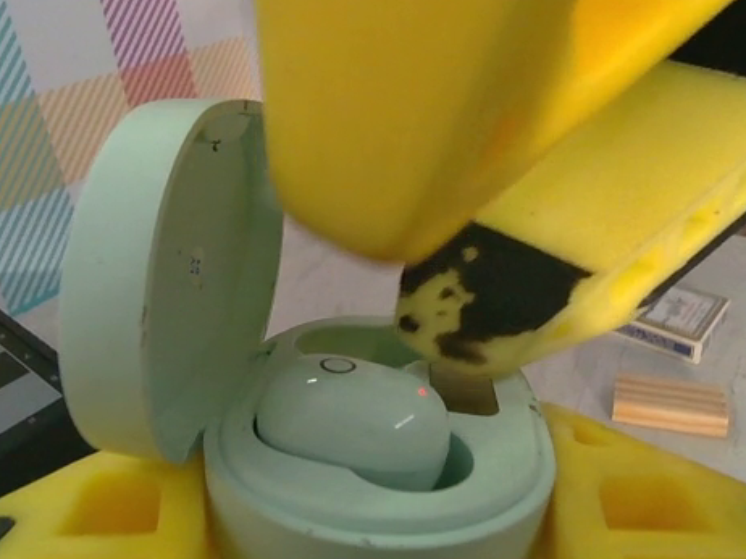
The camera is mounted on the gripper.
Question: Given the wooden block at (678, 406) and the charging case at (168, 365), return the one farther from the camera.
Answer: the wooden block

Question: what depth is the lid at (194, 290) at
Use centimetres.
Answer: 7.5 cm

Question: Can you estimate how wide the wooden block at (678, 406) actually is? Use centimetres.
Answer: 2.8 cm

